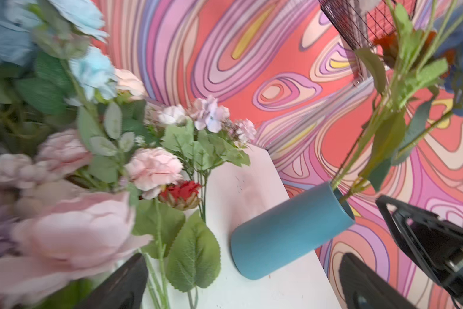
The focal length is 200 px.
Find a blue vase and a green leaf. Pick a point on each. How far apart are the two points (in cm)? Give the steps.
Blue vase: pixel (301, 223), depth ≈ 31.2 cm
Green leaf: pixel (192, 265), depth ≈ 25.8 cm
Offset across the image ≈ 16.1 cm
Depth offset = 31.2 − 25.8 = 5.4 cm
Straight-line distance = √(offset across the image² + depth offset²) = √(16.1² + 5.4²) = 17.0 cm
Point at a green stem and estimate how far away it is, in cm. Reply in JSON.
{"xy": [192, 307], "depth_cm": 26.7}
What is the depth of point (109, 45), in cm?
35.8
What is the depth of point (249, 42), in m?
0.466
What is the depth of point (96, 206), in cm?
11.2
